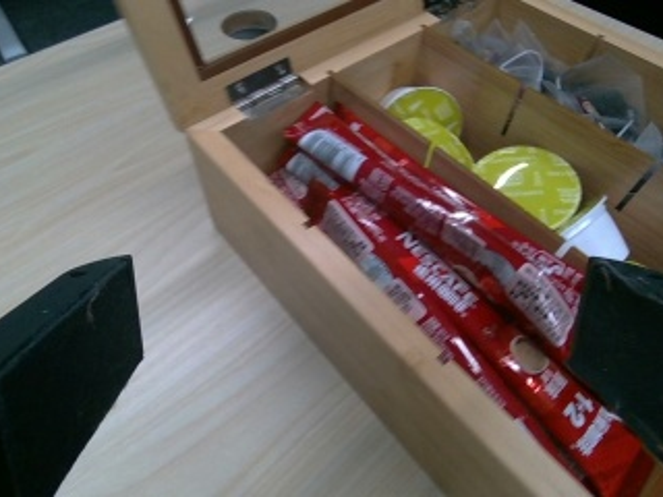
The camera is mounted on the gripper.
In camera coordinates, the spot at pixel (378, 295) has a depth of 6.3 inches.
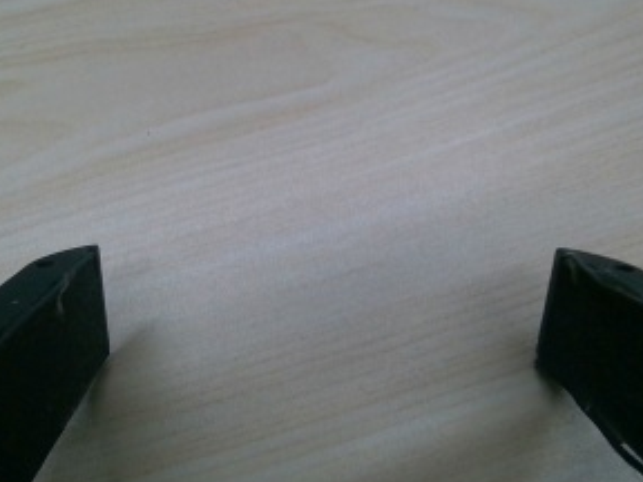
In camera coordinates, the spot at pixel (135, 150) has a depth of 4.8 inches.
